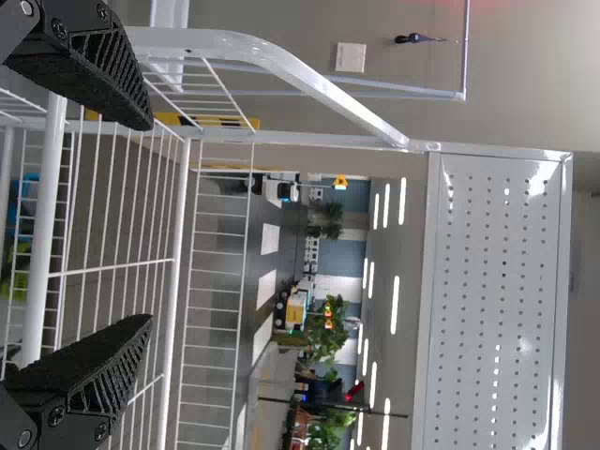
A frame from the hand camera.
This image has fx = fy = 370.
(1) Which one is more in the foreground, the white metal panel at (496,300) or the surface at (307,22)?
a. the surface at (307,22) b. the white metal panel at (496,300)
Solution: b
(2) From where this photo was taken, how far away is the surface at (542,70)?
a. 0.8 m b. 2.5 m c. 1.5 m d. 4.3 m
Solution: c
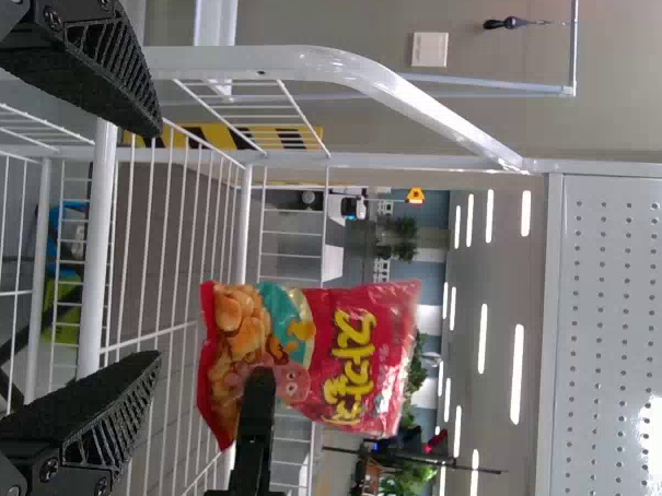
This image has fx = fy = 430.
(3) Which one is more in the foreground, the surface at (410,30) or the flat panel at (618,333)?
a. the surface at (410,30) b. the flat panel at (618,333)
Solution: b
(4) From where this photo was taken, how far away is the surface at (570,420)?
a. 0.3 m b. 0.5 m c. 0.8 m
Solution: b
